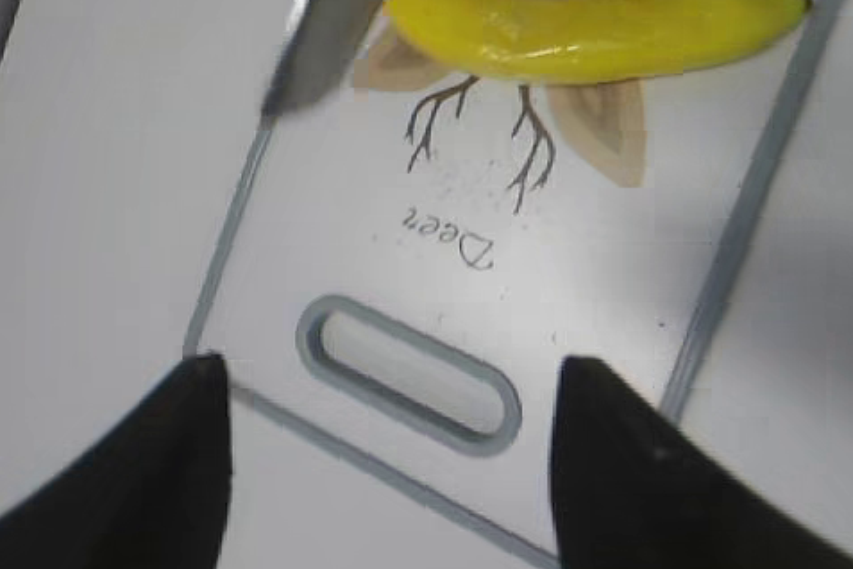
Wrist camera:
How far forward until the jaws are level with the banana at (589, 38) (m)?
approximately 0.239 meters

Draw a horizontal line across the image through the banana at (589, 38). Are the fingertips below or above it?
below

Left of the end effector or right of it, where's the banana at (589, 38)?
right

